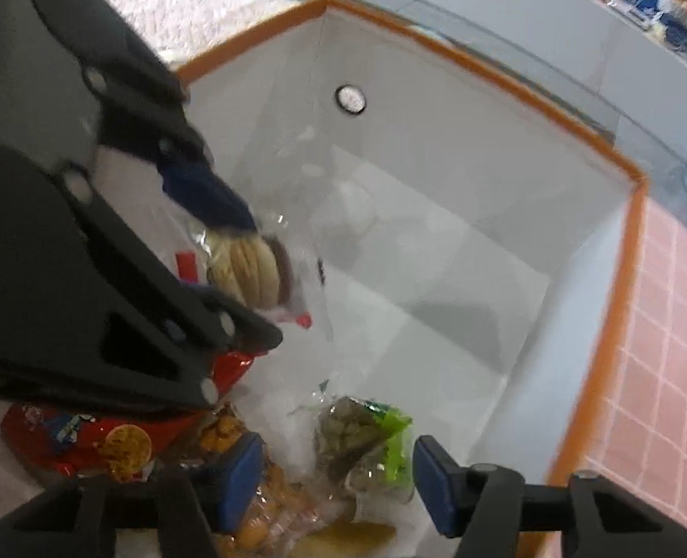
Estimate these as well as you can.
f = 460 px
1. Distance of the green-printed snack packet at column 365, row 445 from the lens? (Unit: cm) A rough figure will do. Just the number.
20
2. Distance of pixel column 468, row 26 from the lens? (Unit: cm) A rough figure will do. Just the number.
141
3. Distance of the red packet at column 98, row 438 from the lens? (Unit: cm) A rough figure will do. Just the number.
19
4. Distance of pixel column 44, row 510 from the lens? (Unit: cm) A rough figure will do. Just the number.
6
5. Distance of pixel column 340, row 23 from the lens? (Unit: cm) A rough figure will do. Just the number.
26
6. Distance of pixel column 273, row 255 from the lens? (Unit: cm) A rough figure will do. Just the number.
19
